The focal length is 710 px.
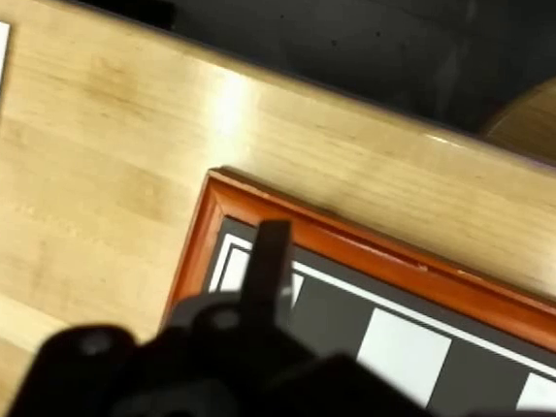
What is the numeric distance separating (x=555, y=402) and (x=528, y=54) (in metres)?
0.90

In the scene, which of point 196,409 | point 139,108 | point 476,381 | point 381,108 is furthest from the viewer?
point 139,108

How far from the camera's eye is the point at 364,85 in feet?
4.00

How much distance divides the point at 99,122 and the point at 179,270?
0.10 m

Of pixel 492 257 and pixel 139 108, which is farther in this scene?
pixel 139 108

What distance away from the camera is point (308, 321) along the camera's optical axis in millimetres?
368

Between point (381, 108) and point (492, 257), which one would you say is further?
point (381, 108)

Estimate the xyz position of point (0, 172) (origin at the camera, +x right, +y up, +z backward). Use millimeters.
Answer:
(-165, 23, -450)

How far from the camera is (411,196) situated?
35.9cm

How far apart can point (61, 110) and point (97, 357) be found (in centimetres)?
34.8

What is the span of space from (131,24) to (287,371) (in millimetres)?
353

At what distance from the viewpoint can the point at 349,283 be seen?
35.8cm

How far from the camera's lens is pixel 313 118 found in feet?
1.23

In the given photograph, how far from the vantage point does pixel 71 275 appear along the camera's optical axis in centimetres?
44.1

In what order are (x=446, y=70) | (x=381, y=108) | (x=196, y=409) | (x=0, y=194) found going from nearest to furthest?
(x=196, y=409)
(x=381, y=108)
(x=0, y=194)
(x=446, y=70)

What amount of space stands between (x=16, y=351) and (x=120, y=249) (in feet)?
0.33

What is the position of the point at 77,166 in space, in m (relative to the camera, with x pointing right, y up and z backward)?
(-0.116, 0.025, -0.431)

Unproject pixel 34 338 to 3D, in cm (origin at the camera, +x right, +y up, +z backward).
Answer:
(-14.5, -7.8, -45.6)

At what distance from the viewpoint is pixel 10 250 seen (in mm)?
455

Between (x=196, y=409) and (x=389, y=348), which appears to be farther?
(x=389, y=348)

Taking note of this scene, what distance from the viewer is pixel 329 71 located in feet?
4.06

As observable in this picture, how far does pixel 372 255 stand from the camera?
35.7cm

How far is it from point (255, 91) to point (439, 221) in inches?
4.75
